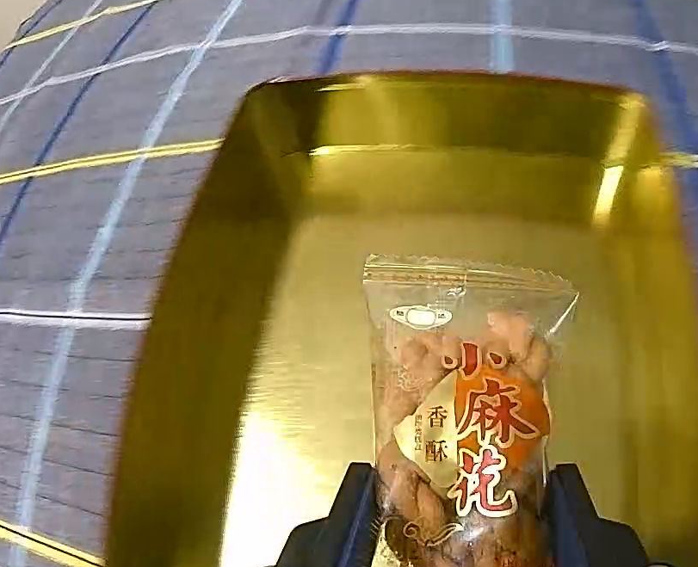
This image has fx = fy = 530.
What's the distance from my viewpoint to the empty gold tray seen at column 191, row 360? -> 19.3 cm
Depth-wise, which is further back, the point at column 68, row 222 or the twist-snack packet seen at column 466, row 411? -> the point at column 68, row 222
Which has the lower depth value, the point at column 521, row 92 or the point at column 289, row 149? -> the point at column 521, row 92
Measure the straight-line distance from the empty gold tray seen at column 191, row 360 to the twist-snack packet seen at column 466, row 411. -> 12.2 cm
which is nearer, the point at column 185, row 114 or the point at column 107, row 397 -> the point at column 107, row 397
